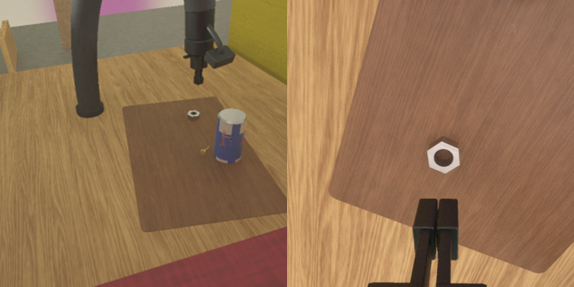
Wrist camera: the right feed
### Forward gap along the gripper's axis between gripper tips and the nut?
The fingertips would come level with the nut after a forward move of 11.3 cm.

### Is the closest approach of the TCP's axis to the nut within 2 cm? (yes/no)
No

